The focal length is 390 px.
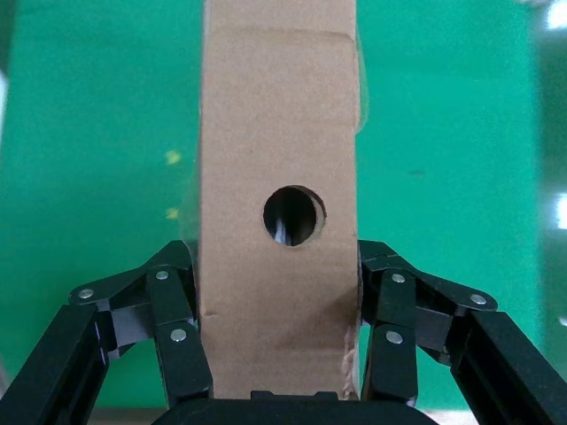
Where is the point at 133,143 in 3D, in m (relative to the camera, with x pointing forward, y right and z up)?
(0.420, -0.169, 0.077)

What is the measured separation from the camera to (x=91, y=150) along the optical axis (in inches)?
16.27

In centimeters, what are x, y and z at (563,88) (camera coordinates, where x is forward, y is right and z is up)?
(48.9, 33.4, 14.8)

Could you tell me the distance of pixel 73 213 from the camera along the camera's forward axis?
402 millimetres

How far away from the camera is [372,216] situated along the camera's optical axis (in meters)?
0.444

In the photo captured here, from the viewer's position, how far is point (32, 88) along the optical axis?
1.360ft

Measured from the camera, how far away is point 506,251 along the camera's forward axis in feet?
1.496

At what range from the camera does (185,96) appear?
43.5cm

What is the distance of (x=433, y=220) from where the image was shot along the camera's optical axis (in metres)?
0.451

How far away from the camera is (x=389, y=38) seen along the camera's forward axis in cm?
47.6

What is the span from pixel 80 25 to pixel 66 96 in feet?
0.293

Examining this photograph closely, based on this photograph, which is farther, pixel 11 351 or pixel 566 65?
pixel 566 65

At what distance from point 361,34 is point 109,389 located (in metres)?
0.486

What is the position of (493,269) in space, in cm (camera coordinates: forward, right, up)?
(45.1, 23.5, -6.4)

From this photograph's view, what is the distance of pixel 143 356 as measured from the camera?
1.256 ft

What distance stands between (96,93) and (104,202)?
126 millimetres

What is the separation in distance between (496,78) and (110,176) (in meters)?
0.466

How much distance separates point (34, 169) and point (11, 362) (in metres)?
0.203

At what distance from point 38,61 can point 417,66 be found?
44.2 centimetres
